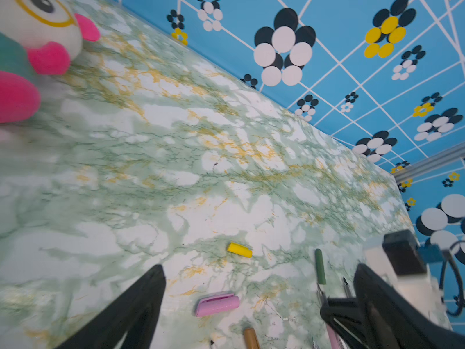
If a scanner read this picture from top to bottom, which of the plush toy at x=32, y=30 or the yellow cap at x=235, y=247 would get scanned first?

the plush toy

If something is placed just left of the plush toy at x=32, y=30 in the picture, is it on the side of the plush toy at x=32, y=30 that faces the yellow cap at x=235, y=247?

no

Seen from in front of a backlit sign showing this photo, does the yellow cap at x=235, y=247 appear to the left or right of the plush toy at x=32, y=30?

right

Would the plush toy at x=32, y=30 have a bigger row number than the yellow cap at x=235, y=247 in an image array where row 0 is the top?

no

